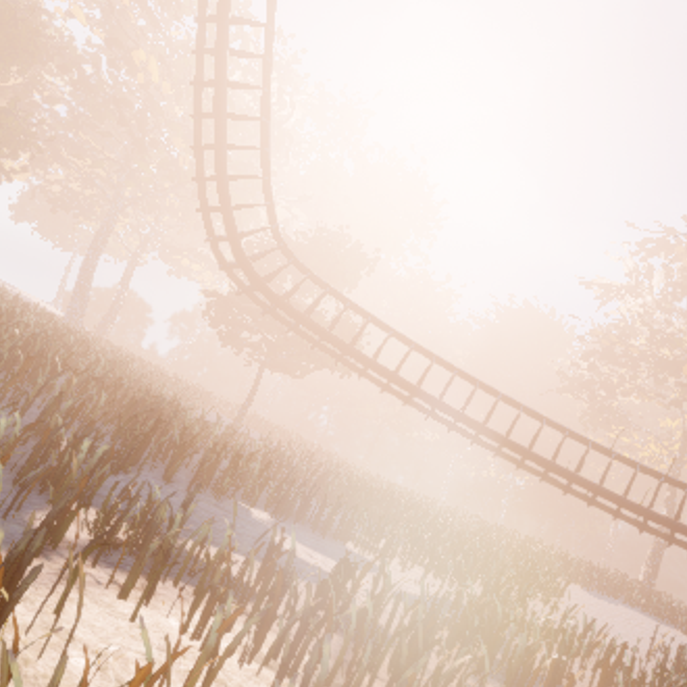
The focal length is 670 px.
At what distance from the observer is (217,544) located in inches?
477

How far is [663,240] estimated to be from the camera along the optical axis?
38808mm

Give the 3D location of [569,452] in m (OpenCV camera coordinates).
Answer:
(22.80, 10.98, 63.40)

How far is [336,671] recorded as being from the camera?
8.07 m

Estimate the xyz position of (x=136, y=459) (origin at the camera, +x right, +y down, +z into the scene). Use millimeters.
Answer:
(-4307, 2537, 15335)

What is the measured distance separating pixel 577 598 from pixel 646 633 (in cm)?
340

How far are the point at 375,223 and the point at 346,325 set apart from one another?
28.0m

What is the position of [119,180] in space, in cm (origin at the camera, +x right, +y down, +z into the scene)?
(-1318, -994, 4432)

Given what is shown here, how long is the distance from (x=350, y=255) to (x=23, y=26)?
17221 mm

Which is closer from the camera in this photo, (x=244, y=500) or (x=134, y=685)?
(x=134, y=685)

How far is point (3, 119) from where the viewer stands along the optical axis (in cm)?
3171

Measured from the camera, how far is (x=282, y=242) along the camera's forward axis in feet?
72.0

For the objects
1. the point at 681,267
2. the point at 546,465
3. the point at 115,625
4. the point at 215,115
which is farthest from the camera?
the point at 681,267

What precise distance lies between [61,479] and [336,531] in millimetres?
8969

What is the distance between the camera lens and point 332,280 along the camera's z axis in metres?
35.1

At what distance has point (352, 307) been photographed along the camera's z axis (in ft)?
75.9

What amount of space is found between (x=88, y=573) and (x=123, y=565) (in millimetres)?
762

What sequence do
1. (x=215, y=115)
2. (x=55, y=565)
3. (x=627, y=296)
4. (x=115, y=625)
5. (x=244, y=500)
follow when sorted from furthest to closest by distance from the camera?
(x=627, y=296), (x=215, y=115), (x=244, y=500), (x=55, y=565), (x=115, y=625)

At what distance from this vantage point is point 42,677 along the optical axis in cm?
613

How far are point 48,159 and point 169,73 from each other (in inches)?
440

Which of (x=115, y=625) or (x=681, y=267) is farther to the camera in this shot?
(x=681, y=267)

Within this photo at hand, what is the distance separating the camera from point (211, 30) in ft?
136
